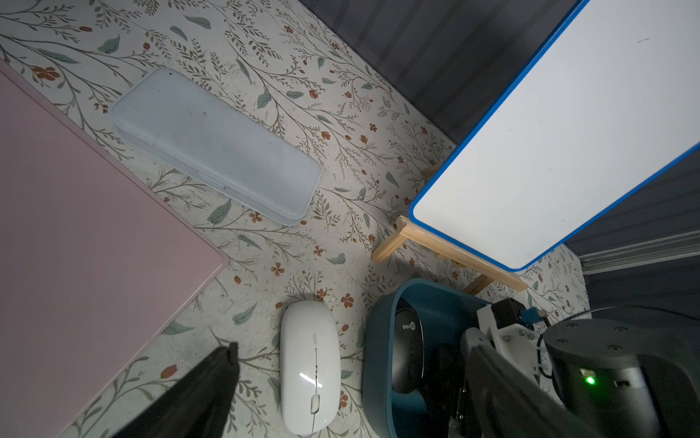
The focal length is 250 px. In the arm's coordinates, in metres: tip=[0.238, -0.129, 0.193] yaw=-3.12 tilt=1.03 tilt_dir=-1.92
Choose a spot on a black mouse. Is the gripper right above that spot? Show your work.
Black mouse: at (407, 364)
Spot straight below the gripper: (254, 352)
Offset right in the image: about 0.167 m
Offset up in the image: about -0.014 m
Image right, in the arm's axes = (cos(yaw), sin(yaw)) = (cos(-3.12), sin(-3.12)) = (-1.000, -0.022)
Image up, in the arm's axes = (-sin(yaw), cos(yaw)) = (0.022, -1.000)
Move = offset right * image right + offset up * image up = 0.167 * (-1.000, -0.022) + (-0.014) * (0.022, -1.000) = (-0.167, 0.010) m
Goal = tip + move = (0.238, -0.129) + (-0.167, 0.010) = (0.071, -0.119) m
Length of the move = sqrt((-0.167)^2 + 0.010^2) = 0.167 m
Lined up (within 0.02 m)? 0.167 >= 0.02, so no
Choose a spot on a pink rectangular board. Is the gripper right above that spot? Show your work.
Pink rectangular board: at (108, 263)
Spot straight below the gripper: (254, 352)
Offset right in the image: about -0.129 m
Offset up in the image: about 0.063 m
Image right, in the arm's axes = (cos(yaw), sin(yaw)) = (cos(-3.12), sin(-3.12)) = (-1.000, -0.022)
Image up, in the arm's axes = (-sin(yaw), cos(yaw)) = (0.022, -1.000)
Move = offset right * image right + offset up * image up = -0.129 * (-1.000, -0.022) + 0.063 * (0.022, -1.000) = (0.130, -0.060) m
Goal = tip + move = (0.238, -0.129) + (0.130, -0.060) = (0.368, -0.189) m
Length of the move = sqrt(0.130^2 + (-0.060)^2) = 0.143 m
Lined up (within 0.02 m)? 0.143 >= 0.02, so no
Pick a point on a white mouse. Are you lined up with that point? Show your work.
White mouse: at (310, 349)
Spot straight below the gripper: (254, 352)
Offset right in the image: about 0.045 m
Offset up in the image: about 0.002 m
Image right, in the arm's axes = (cos(yaw), sin(yaw)) = (cos(-3.12), sin(-3.12)) = (-1.000, -0.022)
Image up, in the arm's axes = (-sin(yaw), cos(yaw)) = (0.022, -1.000)
Move = offset right * image right + offset up * image up = 0.045 * (-1.000, -0.022) + 0.002 * (0.022, -1.000) = (-0.045, -0.003) m
Goal = tip + move = (0.238, -0.129) + (-0.045, -0.003) = (0.193, -0.132) m
Length of the move = sqrt((-0.045)^2 + (-0.003)^2) = 0.045 m
Lined up (within 0.02 m)? 0.045 >= 0.02, so no
